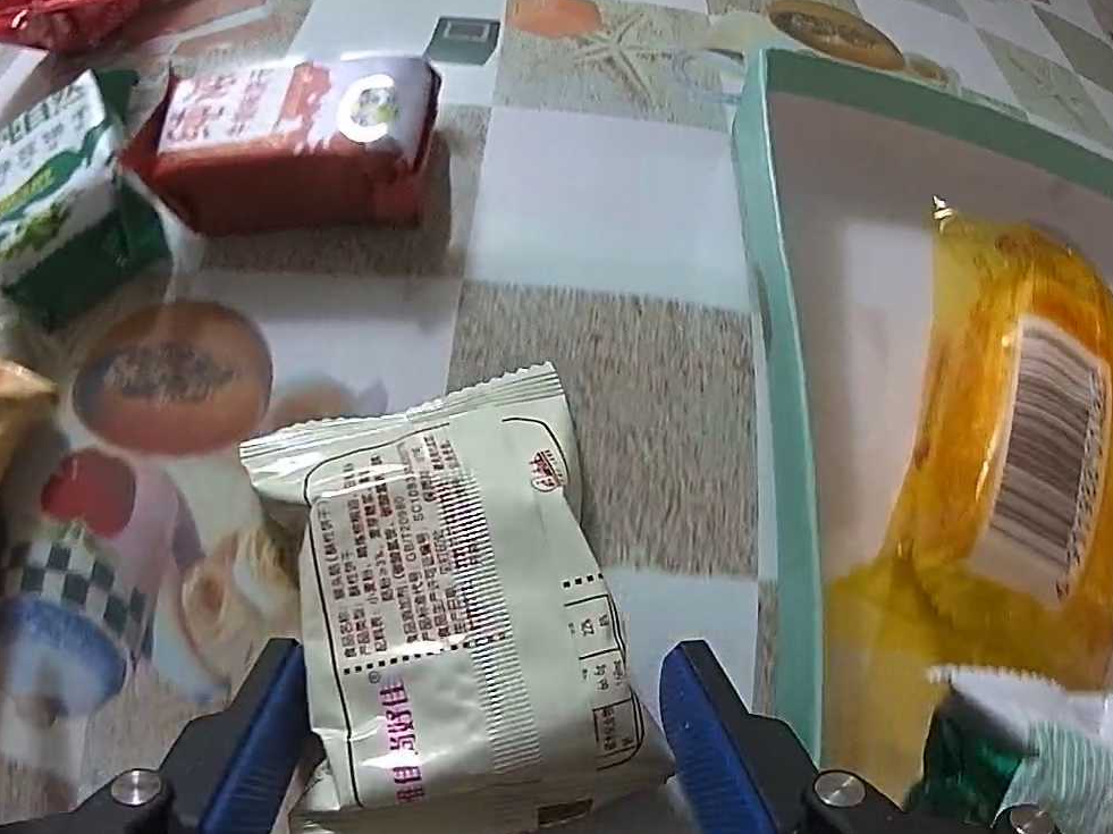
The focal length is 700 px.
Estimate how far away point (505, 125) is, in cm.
16.9
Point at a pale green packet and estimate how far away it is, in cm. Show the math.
Pixel: (457, 611)
Edges: (305, 662), (604, 578)
Size in the image = √((604 − 305)² + (662 − 578)²) = 311 px
True size ≈ 4.9 cm
Distance from the camera = focal length × true size / size in the image = 700 × 4.9 / 311 = 11.0 cm
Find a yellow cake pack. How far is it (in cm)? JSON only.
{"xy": [1025, 440], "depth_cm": 9.2}
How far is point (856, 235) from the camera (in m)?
0.153
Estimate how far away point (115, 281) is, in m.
0.154
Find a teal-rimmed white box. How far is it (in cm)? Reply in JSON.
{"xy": [781, 350], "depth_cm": 12.4}
